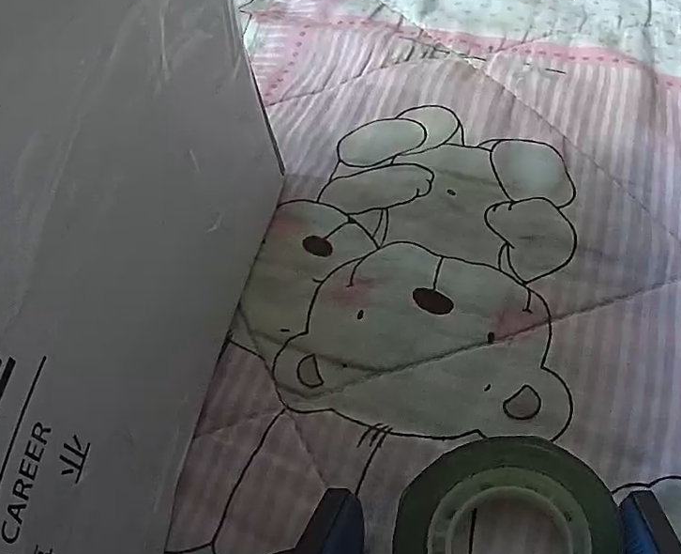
1. From where this photo was taken, how far away is the point at (605, 387) in m?
approx. 0.126 m
2. Estimate the camera's range to the point at (171, 90). Report lengths in m.
approx. 0.115 m
3. How far is the point at (421, 158) from where the picture was taken in m?
approx. 0.183 m
4. need distance the point at (213, 477) to the point at (605, 387)
Report lengths in m.
approx. 0.099 m
